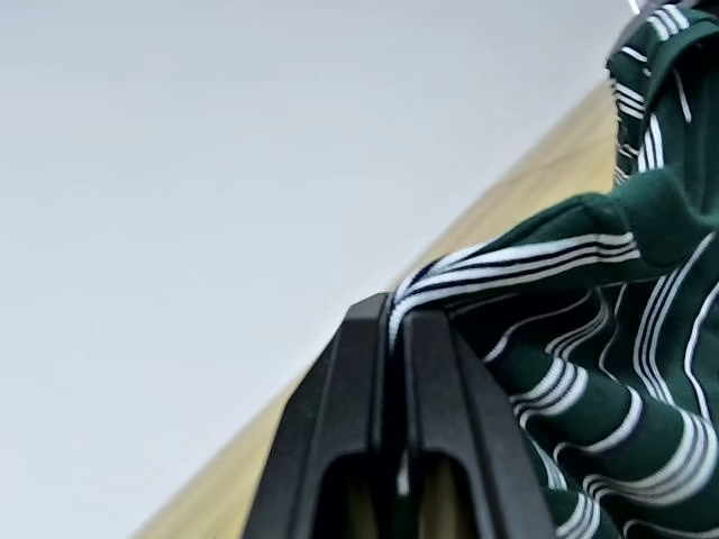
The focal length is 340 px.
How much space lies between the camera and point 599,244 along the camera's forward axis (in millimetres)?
75

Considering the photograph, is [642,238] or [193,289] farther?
[193,289]

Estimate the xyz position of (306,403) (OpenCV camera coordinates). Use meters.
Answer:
(-0.012, 0.021, 0.061)

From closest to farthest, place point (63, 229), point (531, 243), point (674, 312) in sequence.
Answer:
point (531, 243) → point (674, 312) → point (63, 229)

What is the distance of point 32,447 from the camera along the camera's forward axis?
1.650 feet

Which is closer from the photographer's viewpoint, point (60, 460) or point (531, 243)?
point (531, 243)

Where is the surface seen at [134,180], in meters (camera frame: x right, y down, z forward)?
(-0.373, -0.172, 0.538)

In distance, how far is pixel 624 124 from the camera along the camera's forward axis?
14.3 centimetres

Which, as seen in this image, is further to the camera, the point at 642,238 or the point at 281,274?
the point at 281,274

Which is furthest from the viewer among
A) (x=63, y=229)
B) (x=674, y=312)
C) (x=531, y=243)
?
(x=63, y=229)

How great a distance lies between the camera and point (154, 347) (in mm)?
562

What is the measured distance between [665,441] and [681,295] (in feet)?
0.234

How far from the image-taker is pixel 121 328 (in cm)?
54.4

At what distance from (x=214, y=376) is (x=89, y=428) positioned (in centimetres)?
18.9

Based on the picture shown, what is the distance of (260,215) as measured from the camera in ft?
2.057

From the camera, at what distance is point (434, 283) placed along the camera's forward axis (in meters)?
0.077

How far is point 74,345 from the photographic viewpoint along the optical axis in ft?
1.708

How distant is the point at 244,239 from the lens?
616mm

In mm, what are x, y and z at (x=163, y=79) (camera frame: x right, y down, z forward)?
(-344, -348, 564)

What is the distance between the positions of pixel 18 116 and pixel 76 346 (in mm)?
347

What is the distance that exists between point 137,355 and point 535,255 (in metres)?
0.644

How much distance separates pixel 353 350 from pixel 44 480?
72.0cm

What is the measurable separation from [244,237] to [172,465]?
411mm
